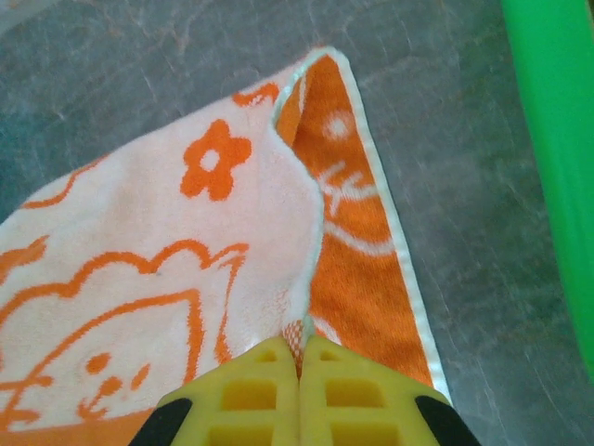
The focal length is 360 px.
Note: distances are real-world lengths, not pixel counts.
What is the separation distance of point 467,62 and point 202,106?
0.541 feet

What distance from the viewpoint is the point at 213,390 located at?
0.07 metres

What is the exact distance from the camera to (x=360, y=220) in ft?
0.65

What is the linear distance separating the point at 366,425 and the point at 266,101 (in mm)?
198

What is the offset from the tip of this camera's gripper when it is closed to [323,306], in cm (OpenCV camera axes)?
(1.2, 1.3, 11.1)

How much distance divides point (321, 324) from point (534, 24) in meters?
0.16

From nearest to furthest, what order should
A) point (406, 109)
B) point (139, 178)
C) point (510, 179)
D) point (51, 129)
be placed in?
point (510, 179)
point (406, 109)
point (139, 178)
point (51, 129)

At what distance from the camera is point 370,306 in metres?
0.20

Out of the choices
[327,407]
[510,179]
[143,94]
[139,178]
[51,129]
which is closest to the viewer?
[327,407]

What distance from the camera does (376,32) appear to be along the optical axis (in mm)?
201

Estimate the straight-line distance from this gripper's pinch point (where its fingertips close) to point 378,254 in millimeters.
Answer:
112

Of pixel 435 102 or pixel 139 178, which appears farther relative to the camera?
pixel 139 178

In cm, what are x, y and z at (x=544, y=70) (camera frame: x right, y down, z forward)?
(5.9, -3.6, 8.7)

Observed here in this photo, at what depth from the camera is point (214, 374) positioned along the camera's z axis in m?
0.07

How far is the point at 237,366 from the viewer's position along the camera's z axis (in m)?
0.07

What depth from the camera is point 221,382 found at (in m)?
0.07

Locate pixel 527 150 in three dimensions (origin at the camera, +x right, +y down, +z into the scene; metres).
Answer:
(0.108, -0.033, 0.171)

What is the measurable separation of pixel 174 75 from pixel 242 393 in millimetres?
245

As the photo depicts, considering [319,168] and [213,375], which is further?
[319,168]

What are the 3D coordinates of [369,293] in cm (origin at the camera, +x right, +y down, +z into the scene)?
(3.7, 4.0, 19.6)

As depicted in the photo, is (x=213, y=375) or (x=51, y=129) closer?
(x=213, y=375)

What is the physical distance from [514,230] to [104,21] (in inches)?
13.00

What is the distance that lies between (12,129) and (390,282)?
36.7 centimetres

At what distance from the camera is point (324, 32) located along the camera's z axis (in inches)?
8.41

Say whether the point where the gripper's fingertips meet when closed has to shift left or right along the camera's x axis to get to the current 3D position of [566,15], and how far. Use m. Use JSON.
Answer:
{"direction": "right", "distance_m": 0.063}

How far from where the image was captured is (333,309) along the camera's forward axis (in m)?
0.20

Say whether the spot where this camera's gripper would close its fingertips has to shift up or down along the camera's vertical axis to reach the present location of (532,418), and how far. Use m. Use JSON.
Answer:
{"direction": "down", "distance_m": 0.057}
